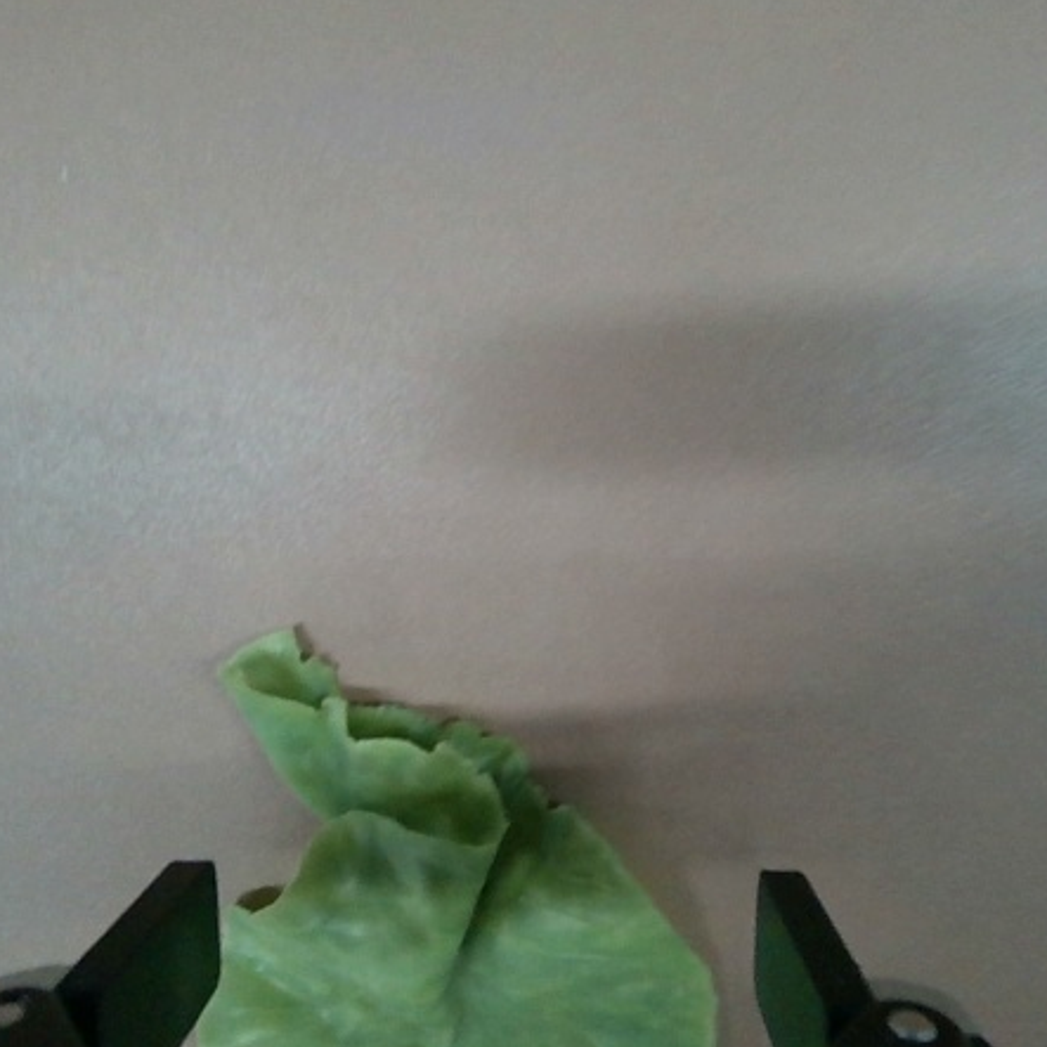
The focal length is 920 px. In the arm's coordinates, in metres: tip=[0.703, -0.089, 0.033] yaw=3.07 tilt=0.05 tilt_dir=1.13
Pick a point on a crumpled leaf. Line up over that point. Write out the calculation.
Crumpled leaf: at (457, 960)
Where the gripper would land: (496, 864)
Error right in the image ≈ -0.010 m
Error up in the image ≈ -0.027 m
Image right, in the arm's axes = (cos(yaw), sin(yaw)) = (cos(3.07), sin(3.07)) = (-0.997, 0.072)
Image up, in the arm's axes = (-sin(yaw), cos(yaw)) = (-0.072, -0.997)
Move = error right × image right + error up × image up = -0.010 × (-0.997, 0.072) + (-0.027) × (-0.072, -0.997) = (0.012, 0.026) m
New position = tip + move = (0.703, -0.089) + (0.012, 0.026) = (0.715, -0.063) m
Length of the move = √(0.012² + 0.026²) = 0.029 m
Lined up before moving (within 0.02 m)? 0.029 ≥ 0.02, so no
